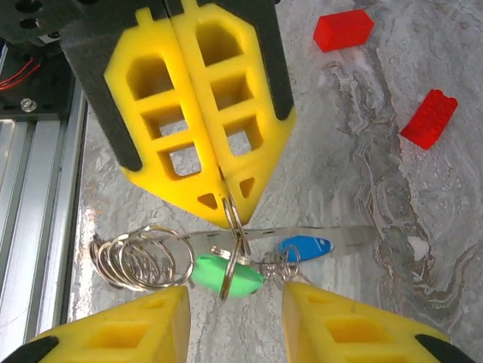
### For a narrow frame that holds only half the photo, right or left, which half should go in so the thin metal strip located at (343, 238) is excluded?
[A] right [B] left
B

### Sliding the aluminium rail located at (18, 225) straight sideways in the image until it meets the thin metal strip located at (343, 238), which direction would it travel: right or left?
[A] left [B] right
B

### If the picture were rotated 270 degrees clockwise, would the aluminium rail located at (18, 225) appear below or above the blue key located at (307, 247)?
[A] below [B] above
A

